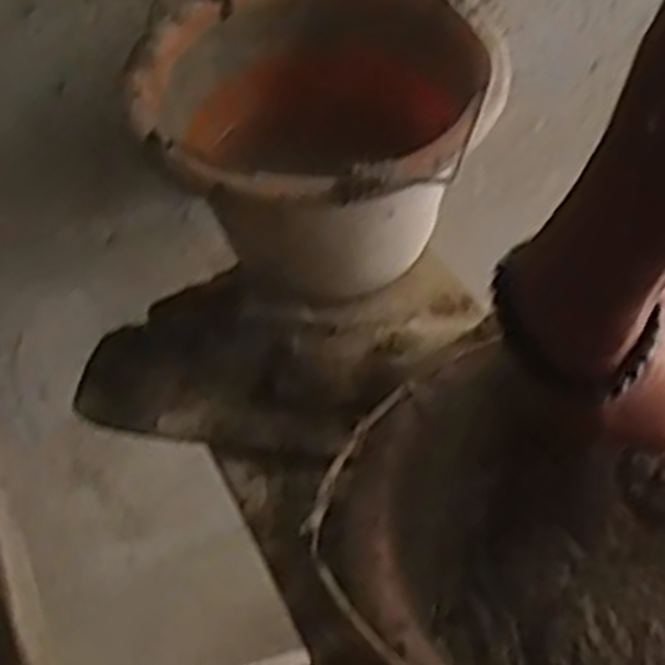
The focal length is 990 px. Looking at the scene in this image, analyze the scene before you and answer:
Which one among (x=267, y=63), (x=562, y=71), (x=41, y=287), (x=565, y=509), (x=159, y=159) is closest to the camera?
(x=565, y=509)

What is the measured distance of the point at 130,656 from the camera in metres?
1.75

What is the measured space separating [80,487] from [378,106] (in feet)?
2.00

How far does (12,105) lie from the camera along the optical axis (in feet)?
2.53

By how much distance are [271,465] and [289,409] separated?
39mm

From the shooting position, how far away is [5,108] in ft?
2.53

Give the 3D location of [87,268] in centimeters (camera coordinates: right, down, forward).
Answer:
(-22.4, -5.9, 92.4)

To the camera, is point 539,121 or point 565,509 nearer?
point 565,509

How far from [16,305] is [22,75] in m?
0.25

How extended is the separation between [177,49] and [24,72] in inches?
4.79

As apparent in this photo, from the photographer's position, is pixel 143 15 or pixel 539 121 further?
pixel 539 121

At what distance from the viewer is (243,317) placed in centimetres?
72.6

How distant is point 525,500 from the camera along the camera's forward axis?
50.3cm

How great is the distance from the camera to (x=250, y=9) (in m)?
0.77

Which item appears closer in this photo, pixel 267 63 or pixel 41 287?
pixel 267 63

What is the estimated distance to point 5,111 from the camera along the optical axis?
0.77 metres

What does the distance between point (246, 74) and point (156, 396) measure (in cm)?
26.8

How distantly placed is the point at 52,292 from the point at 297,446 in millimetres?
374

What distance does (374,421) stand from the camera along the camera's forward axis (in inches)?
19.64

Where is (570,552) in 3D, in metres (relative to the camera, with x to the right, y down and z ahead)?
(0.119, 0.110, 0.497)

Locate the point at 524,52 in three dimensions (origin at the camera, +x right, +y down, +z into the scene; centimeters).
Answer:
(19.6, -28.7, 99.5)

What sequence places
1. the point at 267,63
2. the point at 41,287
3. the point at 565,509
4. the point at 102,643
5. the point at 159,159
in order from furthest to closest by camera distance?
the point at 102,643 > the point at 41,287 > the point at 267,63 > the point at 159,159 > the point at 565,509

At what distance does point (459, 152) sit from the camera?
0.62 m
